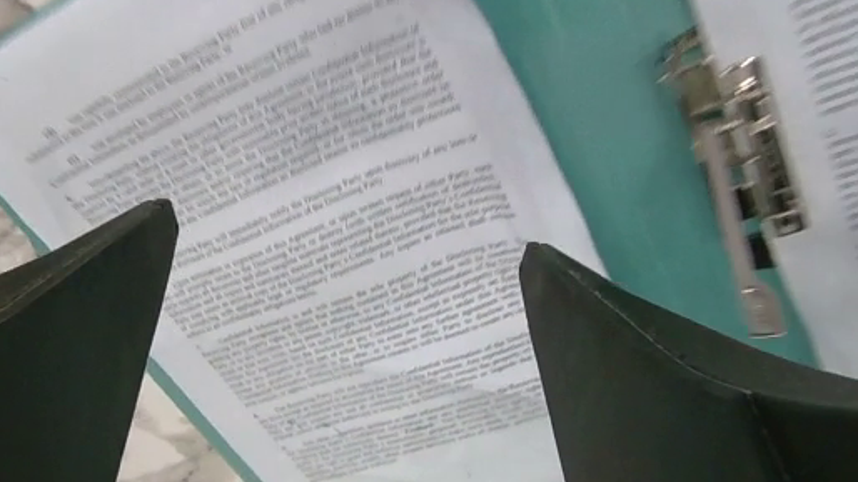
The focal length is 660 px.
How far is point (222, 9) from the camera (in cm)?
22.2
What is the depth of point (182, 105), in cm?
24.2
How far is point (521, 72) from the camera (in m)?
0.218
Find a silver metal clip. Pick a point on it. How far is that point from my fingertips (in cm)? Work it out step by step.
Where the fingertips would meet: at (336, 255), depth ≈ 14.9 cm
Silver metal clip: at (730, 110), depth ≈ 21.2 cm
Forward = object depth - fingertip depth = 21.2 - 14.9 = 6.3 cm
Right of the fingertips ≈ 12.6 cm
Down from the fingertips ≈ -3.9 cm
Total distance = sqrt(forward^2 + right^2 + down^2) = sqrt(6.3^2 + 12.6^2 + (-3.9)^2) = 14.6 cm
